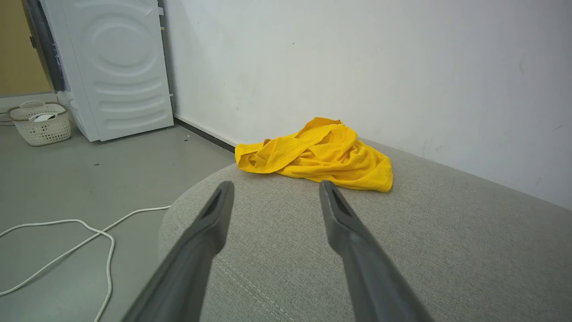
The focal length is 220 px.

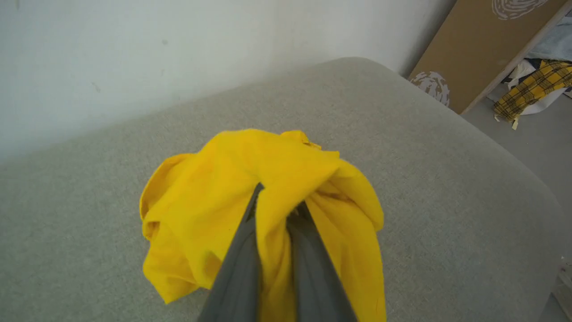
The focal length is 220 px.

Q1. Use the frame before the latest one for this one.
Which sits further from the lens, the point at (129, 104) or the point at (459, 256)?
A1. The point at (129, 104)

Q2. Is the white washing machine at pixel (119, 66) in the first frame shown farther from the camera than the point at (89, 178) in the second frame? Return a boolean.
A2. True

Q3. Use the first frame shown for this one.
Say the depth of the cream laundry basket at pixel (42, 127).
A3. 1108 mm

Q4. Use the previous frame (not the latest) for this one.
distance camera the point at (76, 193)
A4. 871 mm

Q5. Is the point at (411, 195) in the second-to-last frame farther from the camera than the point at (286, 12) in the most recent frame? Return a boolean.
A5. False

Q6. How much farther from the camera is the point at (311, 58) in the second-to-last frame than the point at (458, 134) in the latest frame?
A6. 387 mm

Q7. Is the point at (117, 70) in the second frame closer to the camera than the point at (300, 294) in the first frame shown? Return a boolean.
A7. False

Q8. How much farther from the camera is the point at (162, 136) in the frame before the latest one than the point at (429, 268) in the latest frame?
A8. 1186 mm

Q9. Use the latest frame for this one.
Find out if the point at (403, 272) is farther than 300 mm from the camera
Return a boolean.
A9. False

